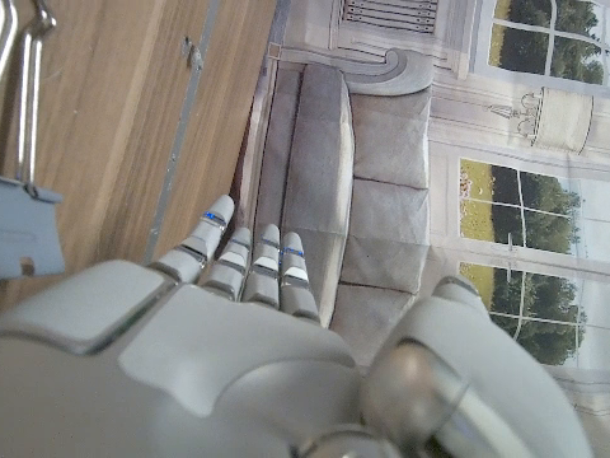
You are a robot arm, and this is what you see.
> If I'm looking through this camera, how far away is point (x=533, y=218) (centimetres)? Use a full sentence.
Along the camera's viewing axis, point (x=533, y=218) is 53.6 centimetres out.
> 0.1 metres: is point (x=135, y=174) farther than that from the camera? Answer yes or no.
Yes.
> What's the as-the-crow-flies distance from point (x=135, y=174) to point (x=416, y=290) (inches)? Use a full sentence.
A straight line from point (x=135, y=174) to point (x=416, y=290) would be 18.8 inches long.
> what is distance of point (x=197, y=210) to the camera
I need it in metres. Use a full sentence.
Measured from the camera, point (x=197, y=210) is 0.362 metres away.
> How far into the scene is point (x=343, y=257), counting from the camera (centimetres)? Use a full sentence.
The z-distance from the camera to point (x=343, y=257) is 51.6 centimetres.
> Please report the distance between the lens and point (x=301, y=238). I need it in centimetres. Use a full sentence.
The z-distance from the camera to point (x=301, y=238) is 51.1 centimetres.
